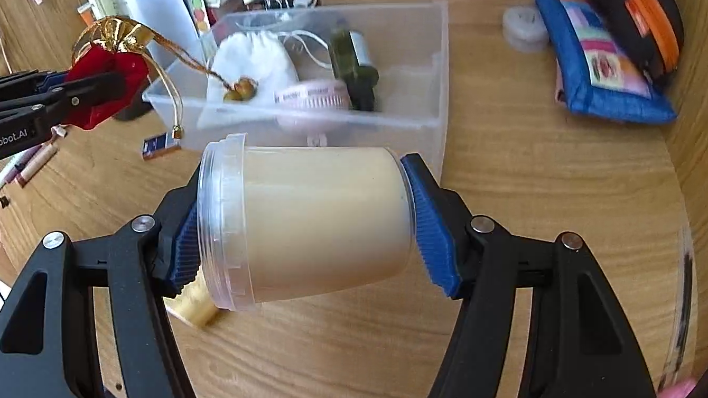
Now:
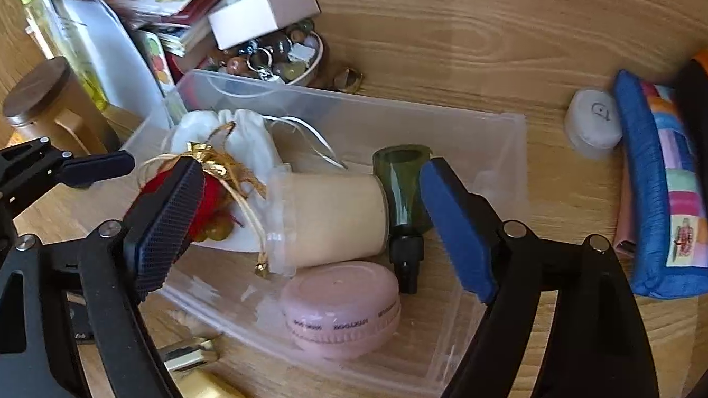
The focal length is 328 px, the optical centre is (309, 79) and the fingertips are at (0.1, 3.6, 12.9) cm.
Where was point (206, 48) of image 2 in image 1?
[234, 5]
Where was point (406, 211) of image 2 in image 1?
[367, 57]
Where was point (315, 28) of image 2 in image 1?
out of view
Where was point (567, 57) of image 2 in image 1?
out of view
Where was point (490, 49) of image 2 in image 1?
out of view
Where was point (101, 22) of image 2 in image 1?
out of view
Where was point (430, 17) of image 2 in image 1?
out of view
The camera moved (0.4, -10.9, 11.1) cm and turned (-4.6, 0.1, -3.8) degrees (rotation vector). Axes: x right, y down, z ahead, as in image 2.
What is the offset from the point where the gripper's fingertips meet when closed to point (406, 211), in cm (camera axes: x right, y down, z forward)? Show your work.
Same point in image 1: (367, 57)
Lens distortion: too large to triangulate
Estimated depth ≈ 17.2 cm
Right of the camera ≈ 5.5 cm
Down from the camera ≈ 7.6 cm
From the fingertips = (right, down, depth) − fingertips = (5.5, 7.6, 17.2) − (0.1, 3.6, 12.9) = (5.4, 4.0, 4.3) cm
Would closing now pinch that exact spot? no
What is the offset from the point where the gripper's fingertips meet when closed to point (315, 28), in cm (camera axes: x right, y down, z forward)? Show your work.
Same point in image 1: out of view, so can't triangulate
Estimated depth ≈ 32.7 cm
Right of the camera ≈ 0.5 cm
Down from the camera ≈ -5.2 cm
From the fingertips = (right, down, depth) − fingertips = (0.5, -5.2, 32.7) − (0.1, 3.6, 12.9) = (0.4, -8.8, 19.8) cm
Would closing now pinch that exact spot? no
